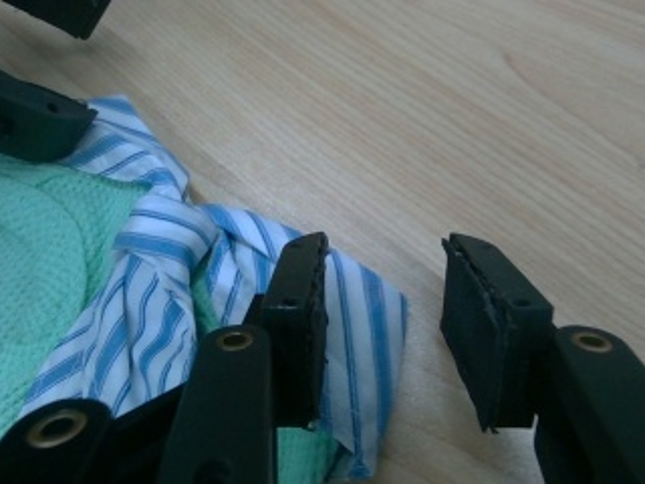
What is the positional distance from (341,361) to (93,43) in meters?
0.17

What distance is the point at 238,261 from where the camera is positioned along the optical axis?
0.10 meters

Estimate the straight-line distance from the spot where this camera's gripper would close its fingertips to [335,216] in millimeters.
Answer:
29

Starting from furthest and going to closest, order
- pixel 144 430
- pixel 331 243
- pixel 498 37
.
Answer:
pixel 498 37 → pixel 331 243 → pixel 144 430

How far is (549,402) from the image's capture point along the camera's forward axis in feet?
0.22

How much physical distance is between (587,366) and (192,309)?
75 millimetres

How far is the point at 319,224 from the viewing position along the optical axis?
0.13m

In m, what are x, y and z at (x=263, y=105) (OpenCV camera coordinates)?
(-0.021, -0.048, 0.154)

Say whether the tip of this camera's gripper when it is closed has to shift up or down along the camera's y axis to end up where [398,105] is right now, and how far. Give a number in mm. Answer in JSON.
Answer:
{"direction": "up", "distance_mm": 52}

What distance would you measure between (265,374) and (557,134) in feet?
0.40

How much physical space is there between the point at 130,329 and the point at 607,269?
123 millimetres

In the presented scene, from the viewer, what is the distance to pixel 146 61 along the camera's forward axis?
0.559ft

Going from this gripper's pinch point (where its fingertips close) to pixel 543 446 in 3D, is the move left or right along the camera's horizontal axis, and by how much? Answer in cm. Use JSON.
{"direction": "right", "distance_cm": 2.1}

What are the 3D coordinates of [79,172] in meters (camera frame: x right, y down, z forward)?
(-0.076, -0.022, 0.142)

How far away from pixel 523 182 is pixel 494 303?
72mm

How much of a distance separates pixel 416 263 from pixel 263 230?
46mm

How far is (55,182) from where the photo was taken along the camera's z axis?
0.14 meters

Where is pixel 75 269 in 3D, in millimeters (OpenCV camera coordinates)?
(-70, 8, 129)

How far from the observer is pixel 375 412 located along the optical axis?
0.10 metres

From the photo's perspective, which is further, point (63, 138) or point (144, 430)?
point (63, 138)

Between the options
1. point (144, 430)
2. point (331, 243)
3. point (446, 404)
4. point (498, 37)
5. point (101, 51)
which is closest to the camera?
point (144, 430)

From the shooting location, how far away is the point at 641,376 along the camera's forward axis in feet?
0.19

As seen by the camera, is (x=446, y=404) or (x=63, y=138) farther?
(x=63, y=138)

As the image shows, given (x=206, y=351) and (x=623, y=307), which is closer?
(x=206, y=351)

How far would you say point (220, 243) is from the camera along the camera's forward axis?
0.11 m

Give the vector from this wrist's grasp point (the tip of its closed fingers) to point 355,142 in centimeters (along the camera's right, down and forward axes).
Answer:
(-0.4, -3.9, 3.2)

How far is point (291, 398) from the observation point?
75 millimetres
